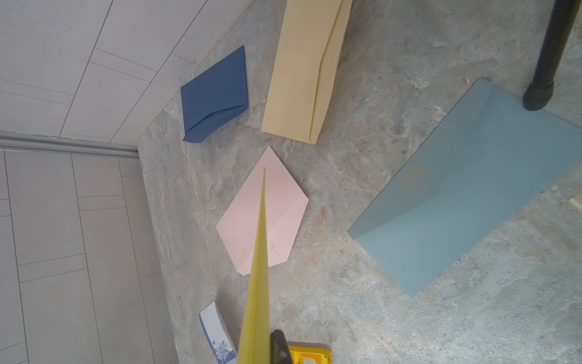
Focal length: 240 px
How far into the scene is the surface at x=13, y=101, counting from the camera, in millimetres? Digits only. 474
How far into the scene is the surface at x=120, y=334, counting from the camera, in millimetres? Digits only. 603
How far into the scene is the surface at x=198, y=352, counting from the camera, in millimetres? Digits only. 589
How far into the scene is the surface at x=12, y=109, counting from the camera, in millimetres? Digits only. 492
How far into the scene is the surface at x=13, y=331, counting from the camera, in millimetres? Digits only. 457
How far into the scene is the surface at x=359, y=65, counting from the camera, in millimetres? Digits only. 369
